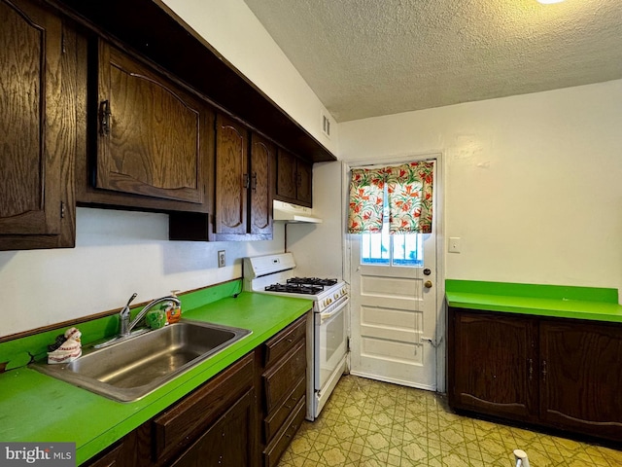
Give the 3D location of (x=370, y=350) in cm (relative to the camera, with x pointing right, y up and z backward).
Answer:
(57, -112, -270)

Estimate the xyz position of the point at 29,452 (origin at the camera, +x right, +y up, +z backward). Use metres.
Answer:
(-0.67, -0.52, -0.67)

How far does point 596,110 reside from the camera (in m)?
2.10

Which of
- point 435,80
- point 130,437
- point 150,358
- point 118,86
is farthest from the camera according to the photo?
point 435,80

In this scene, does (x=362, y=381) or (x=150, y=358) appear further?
(x=362, y=381)

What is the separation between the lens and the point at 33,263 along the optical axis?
3.61 ft

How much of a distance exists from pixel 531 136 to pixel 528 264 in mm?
1016

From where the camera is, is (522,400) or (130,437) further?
(522,400)

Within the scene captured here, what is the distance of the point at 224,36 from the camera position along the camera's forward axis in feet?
4.21

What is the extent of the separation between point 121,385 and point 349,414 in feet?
5.27

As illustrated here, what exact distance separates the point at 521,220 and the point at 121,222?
2.77 m

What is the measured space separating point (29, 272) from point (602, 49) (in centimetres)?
321

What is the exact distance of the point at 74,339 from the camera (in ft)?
3.64

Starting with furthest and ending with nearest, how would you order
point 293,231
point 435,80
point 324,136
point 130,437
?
point 293,231
point 324,136
point 435,80
point 130,437

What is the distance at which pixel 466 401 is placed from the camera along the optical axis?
6.89 feet

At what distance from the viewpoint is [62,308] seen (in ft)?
3.89

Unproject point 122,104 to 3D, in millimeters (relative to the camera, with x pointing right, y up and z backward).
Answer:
(-714, 489, -1067)

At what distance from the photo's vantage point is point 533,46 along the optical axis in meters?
1.71

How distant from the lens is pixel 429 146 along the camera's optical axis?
8.26 feet

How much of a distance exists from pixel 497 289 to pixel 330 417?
1.67 m

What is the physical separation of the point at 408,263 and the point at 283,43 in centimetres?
198

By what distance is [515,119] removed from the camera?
7.48ft
